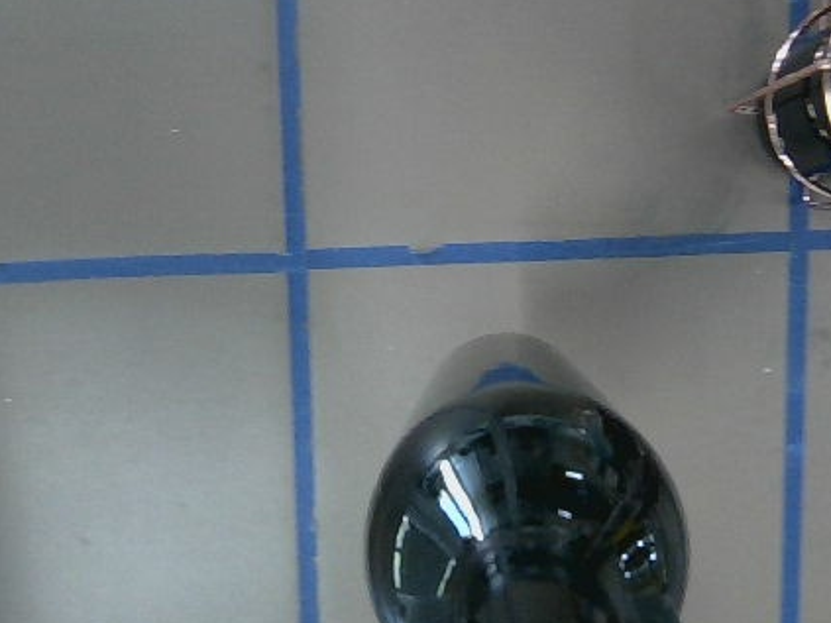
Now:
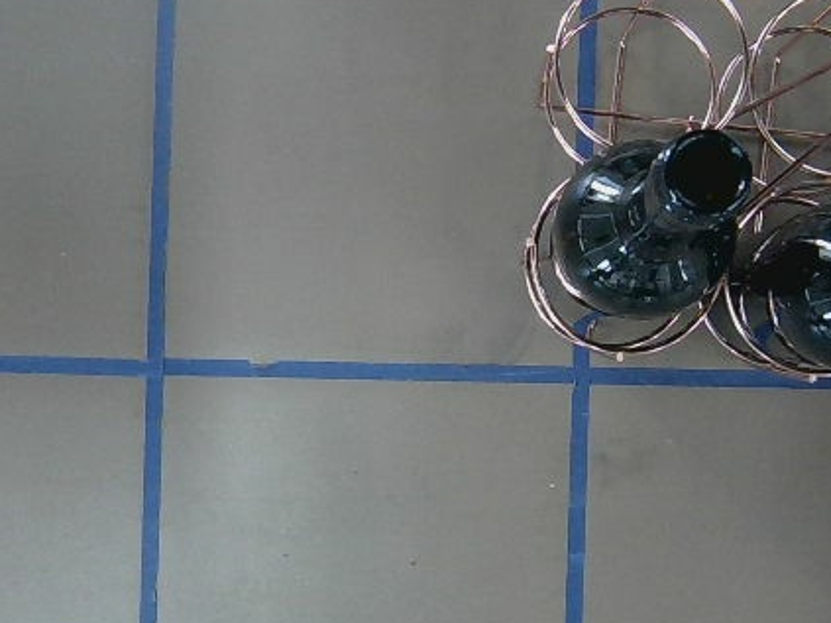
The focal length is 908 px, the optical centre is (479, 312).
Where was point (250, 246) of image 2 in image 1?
[401, 108]
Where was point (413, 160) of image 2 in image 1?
out of view
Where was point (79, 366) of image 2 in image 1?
[203, 264]
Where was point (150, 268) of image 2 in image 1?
[281, 140]
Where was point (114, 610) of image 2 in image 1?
[268, 544]
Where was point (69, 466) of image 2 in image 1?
[201, 383]
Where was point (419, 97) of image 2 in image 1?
out of view
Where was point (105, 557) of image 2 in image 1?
[252, 485]
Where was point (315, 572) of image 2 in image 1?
hidden
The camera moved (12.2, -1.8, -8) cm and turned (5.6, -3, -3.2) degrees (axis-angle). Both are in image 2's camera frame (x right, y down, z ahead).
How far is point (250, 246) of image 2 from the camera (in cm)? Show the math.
Same point in image 1: (401, 108)
Lens distortion: small
Without the rotation = (401, 108) rotated by (-5.6, 3, 3.2) degrees = (458, 197)
Parallax in x = 458 - 250 = 208 px
Pixels from centre = 458 - 479 = -21 px
Depth = (focal length · move right - pixels from centre · move ahead) / parallax = (908 · 12.2 - (-21) · (-8)) / 208 = (11077.6 - 168) / 208 = 10909.6 / 208 = 52.5 cm
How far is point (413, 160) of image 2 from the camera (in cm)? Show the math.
Same point in image 1: out of view, so can't triangulate
Depth ≈ 51.9 cm
